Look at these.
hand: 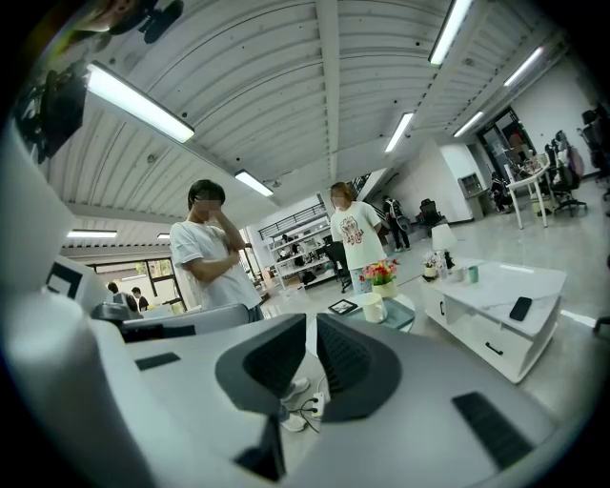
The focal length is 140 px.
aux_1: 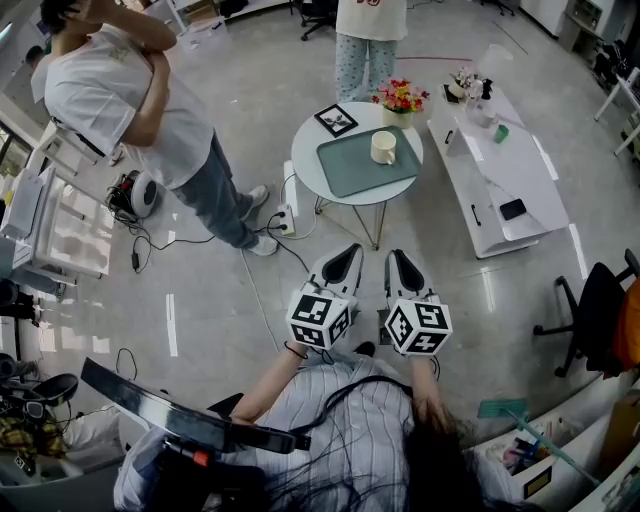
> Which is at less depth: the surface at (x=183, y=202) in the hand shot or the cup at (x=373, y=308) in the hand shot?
the cup at (x=373, y=308) in the hand shot
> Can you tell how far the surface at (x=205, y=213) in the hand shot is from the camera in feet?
2.3ft
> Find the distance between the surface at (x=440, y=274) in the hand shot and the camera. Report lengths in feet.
2.7ft
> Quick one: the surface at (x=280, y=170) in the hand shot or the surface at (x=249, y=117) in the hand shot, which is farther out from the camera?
the surface at (x=280, y=170) in the hand shot
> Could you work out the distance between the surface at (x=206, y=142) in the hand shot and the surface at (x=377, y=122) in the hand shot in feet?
10.1ft
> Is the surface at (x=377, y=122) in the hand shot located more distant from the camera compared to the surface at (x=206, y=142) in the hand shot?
yes
